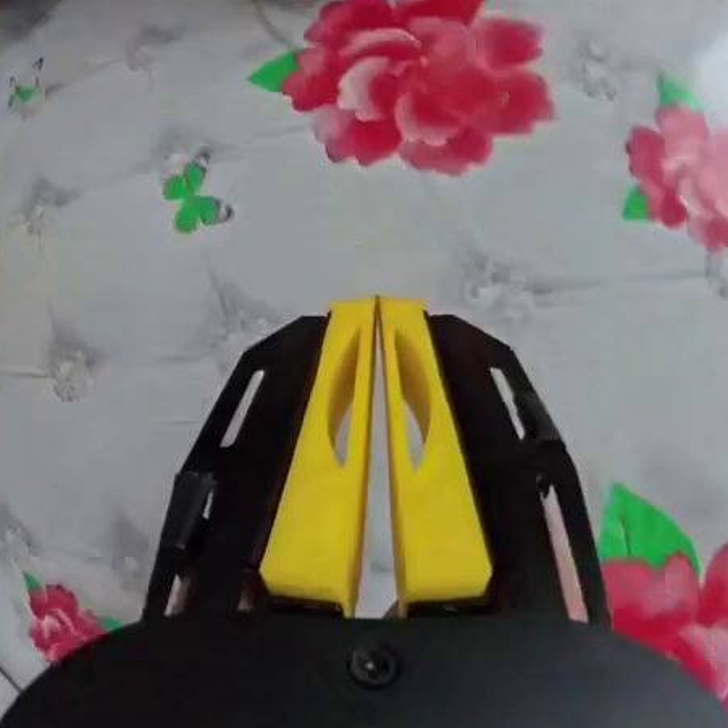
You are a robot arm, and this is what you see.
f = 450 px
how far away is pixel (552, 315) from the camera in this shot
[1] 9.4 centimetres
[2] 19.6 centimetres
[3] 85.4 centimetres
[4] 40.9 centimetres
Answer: [2] 19.6 centimetres
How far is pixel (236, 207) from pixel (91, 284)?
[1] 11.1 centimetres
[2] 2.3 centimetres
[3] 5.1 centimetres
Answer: [1] 11.1 centimetres
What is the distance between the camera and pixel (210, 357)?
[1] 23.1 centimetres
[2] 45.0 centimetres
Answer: [1] 23.1 centimetres
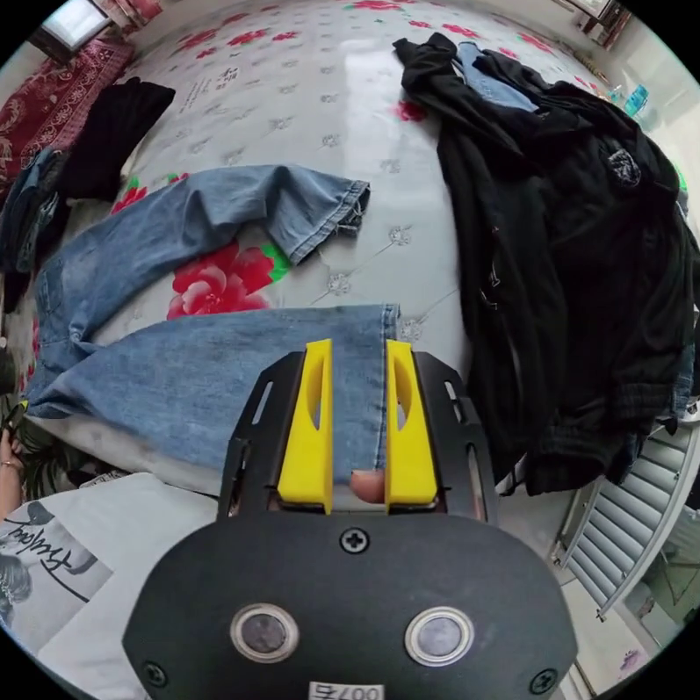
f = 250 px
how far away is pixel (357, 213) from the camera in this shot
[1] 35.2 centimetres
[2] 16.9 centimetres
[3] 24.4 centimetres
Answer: [1] 35.2 centimetres
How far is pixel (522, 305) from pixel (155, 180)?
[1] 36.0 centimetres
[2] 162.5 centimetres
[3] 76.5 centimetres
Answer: [3] 76.5 centimetres
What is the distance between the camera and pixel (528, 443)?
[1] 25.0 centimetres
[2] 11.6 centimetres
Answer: [1] 25.0 centimetres
